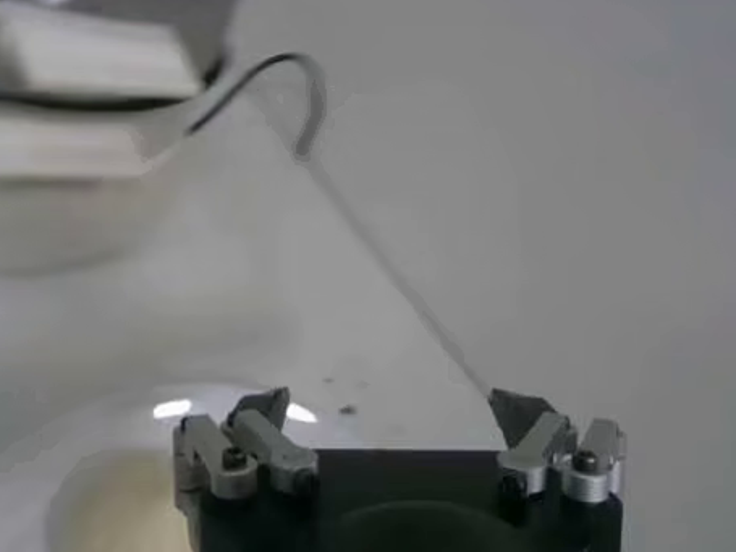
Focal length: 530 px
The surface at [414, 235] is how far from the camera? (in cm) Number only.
53.8
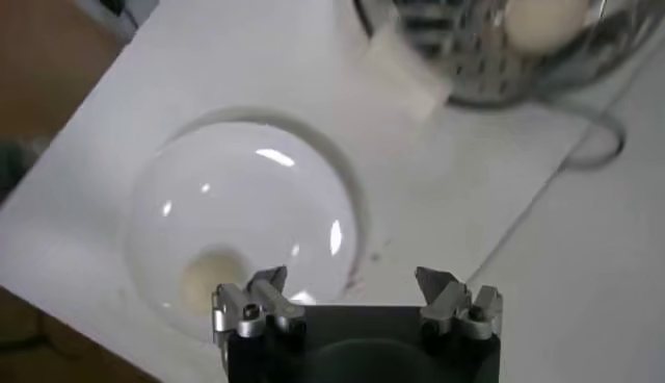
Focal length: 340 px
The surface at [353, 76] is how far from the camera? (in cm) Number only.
47.7
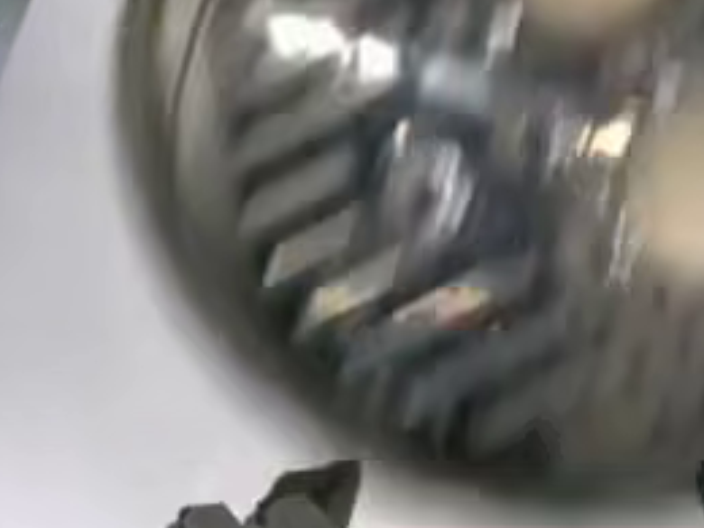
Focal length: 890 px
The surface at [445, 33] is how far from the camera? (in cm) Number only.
36.7
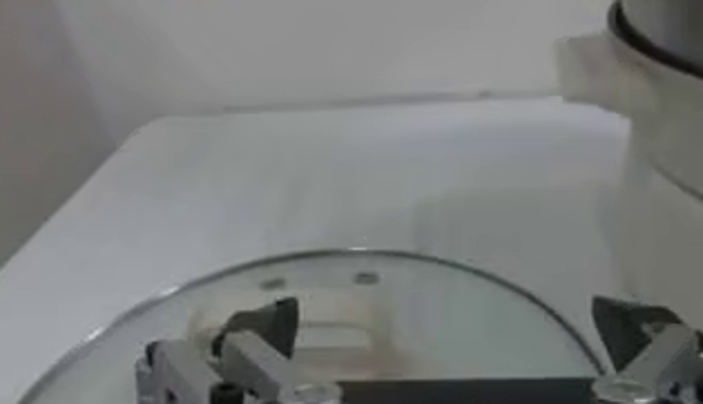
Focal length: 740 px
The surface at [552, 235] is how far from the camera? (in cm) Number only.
46.2
